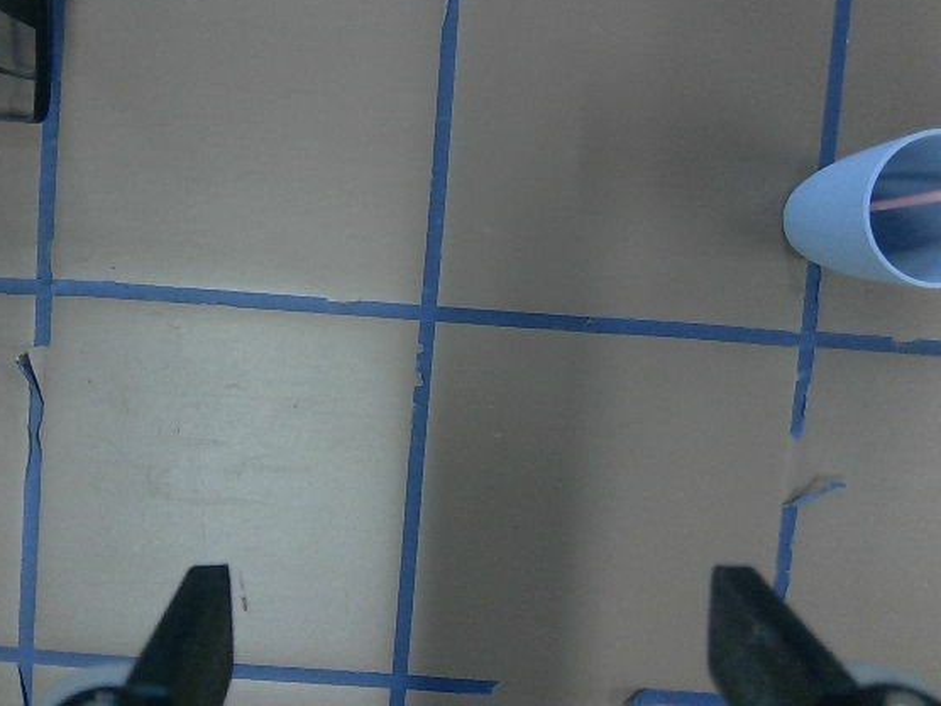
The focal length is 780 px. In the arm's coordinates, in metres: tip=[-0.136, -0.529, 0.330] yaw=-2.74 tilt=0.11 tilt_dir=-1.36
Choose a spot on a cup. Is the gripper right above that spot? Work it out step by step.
Cup: pixel (863, 215)
Going straight down, the gripper lands at: (418, 389)
Error right in the picture ≈ 0.219 m
Error up in the picture ≈ 0.093 m
Picture right, in the arm's axes = (cos(yaw), sin(yaw)) = (cos(-2.74), sin(-2.74)) = (-0.920, -0.391)
Picture up, in the arm's axes = (-sin(yaw), cos(yaw)) = (0.391, -0.920)
Move = error right × picture right + error up × picture up = 0.219 × (-0.920, -0.391) + 0.093 × (0.391, -0.920) = (-0.165, -0.171) m
New position = tip + move = (-0.136, -0.529) + (-0.165, -0.171) = (-0.301, -0.700) m
Distance to move = √((-0.165)² + (-0.171)²) = 0.238 m
Lined up (within 0.02 m)? 0.238 ≥ 0.02, so no
